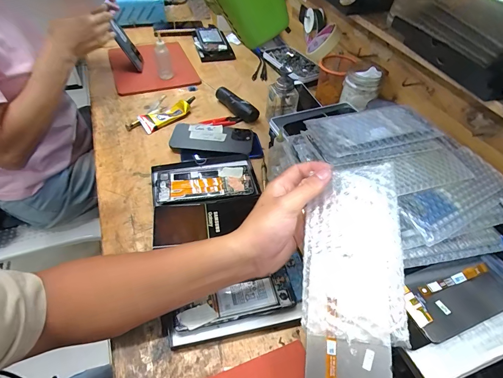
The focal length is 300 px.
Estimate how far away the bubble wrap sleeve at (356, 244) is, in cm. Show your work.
Edge pixels: (343, 170), (356, 340)
Physical size across the view ≈ 16.7 cm
Size in pixels = √((356 − 343)² + (340 − 170)²) = 170 px
Distance from the camera = focal length × physical size / size in pixels = 300 × 16.7 / 170 = 29.5 cm
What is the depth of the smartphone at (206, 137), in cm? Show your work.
Edge pixels: (170, 137), (253, 141)
Physical size across the view ≈ 16.5 cm
Size in pixels = √((253 − 170)² + (141 − 137)²) = 83 px
Distance from the camera = focal length × physical size / size in pixels = 300 × 16.5 / 83 = 59.6 cm
